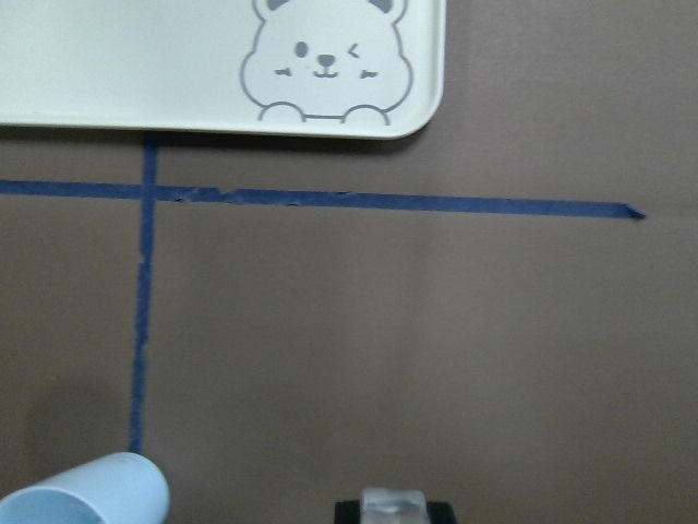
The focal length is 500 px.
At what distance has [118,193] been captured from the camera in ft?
1.111

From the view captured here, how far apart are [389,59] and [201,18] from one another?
130 millimetres

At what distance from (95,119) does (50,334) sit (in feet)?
0.484

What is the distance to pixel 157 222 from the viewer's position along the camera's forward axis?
336 mm

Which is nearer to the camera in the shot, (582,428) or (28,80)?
(582,428)

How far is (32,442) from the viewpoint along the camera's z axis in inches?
13.26

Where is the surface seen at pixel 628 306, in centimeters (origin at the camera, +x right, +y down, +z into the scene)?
(17.5, 2.9, 31.6)

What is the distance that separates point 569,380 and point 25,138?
39.5 centimetres

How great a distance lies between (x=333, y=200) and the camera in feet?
1.082

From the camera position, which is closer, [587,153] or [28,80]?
[587,153]

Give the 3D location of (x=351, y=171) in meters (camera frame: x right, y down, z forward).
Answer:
(0.001, -0.058, 0.330)

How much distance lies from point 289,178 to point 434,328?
0.445 ft

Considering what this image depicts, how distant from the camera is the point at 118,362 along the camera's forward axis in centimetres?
33.5

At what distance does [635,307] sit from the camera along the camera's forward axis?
316 mm

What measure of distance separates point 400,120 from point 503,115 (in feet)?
0.216

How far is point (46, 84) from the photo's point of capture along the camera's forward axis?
0.342 m

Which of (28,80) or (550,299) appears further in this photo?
(28,80)

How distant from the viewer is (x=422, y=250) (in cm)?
32.5

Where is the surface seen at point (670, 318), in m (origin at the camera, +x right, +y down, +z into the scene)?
(0.200, 0.036, 0.315)

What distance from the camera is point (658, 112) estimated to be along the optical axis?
31.9 cm

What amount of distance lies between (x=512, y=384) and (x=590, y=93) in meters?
0.192
